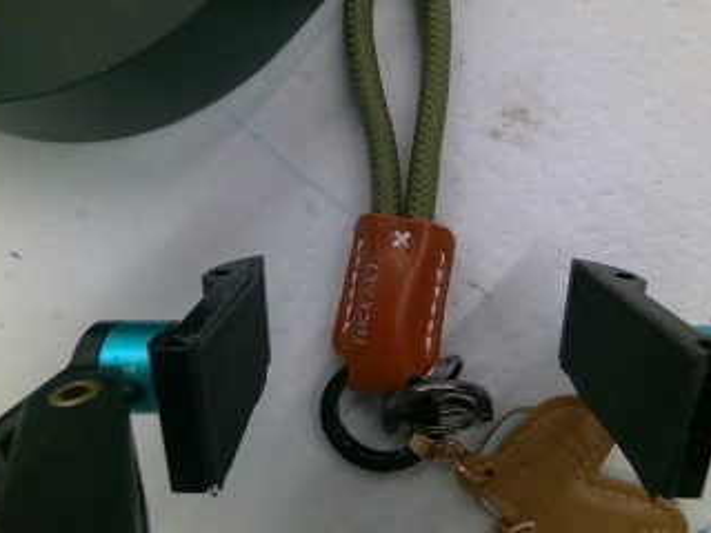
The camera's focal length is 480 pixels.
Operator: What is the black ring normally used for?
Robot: Holding keys or charms
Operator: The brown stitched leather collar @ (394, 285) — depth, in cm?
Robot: 10.3
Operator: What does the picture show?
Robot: A green cord lanyard with a stitched brown leather piece, a black ring, a metal clasp and a tan leather charm lies on a white surface between two black gripper jaws.
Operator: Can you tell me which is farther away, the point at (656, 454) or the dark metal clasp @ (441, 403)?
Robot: dark metal clasp @ (441, 403)
